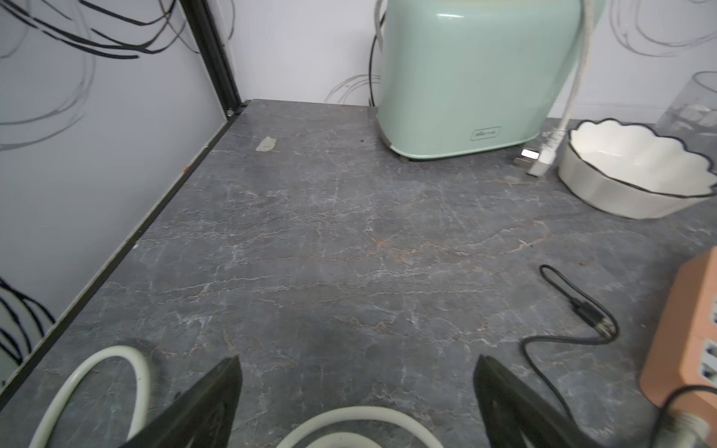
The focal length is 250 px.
<question>How far does the hand have to reach forward to get level with the white scalloped bowl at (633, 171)?
Options: 124 mm | 362 mm | 177 mm | 253 mm</question>
<answer>253 mm</answer>
<question>How far across, left or right, is the white scalloped bowl from the jaws?
Options: left: 357 mm | right: 357 mm</question>
<answer>right: 357 mm</answer>
